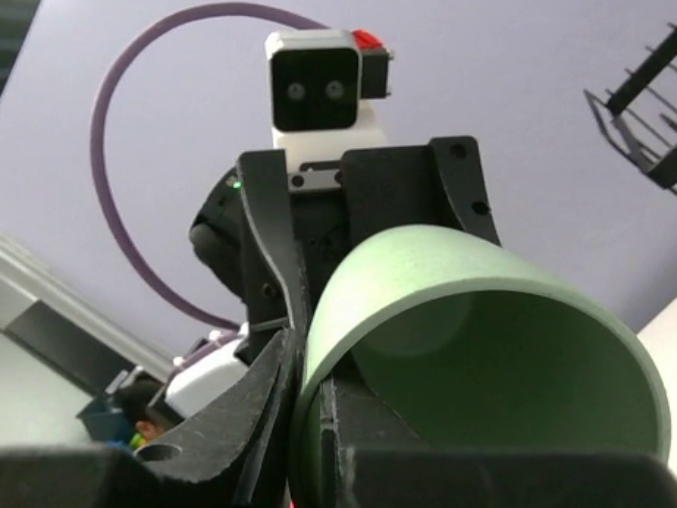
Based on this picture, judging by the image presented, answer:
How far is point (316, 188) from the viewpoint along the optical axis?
0.872 ft

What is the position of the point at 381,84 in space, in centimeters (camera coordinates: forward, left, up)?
(27.6, -2.0, 8.0)

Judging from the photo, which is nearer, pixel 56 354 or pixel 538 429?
pixel 538 429

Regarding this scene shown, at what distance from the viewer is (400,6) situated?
674 mm

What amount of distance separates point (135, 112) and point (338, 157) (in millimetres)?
564

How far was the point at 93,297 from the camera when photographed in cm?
86.4

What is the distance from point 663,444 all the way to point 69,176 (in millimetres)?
835

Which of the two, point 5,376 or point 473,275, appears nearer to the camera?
point 473,275

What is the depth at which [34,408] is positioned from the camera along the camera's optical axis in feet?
9.17

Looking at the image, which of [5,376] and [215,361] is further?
[5,376]

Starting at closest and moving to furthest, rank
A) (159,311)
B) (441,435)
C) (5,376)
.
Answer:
(441,435) < (159,311) < (5,376)

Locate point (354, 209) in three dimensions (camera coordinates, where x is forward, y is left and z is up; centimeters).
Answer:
(25.9, -0.7, 2.0)

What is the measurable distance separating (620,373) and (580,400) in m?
0.02

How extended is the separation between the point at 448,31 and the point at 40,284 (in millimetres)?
652

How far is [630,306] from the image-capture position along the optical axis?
0.74m

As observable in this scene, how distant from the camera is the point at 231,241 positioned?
0.33m

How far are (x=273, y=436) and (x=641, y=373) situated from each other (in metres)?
0.08

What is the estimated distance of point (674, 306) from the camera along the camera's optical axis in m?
0.68

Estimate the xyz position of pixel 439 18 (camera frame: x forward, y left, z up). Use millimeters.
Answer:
(672, -117, 272)

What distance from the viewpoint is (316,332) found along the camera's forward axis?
0.424ft

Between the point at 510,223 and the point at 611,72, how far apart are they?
20.6 centimetres

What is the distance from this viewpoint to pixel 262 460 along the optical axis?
6.8 cm

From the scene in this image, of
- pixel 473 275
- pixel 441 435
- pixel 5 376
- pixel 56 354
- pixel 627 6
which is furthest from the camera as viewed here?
pixel 5 376
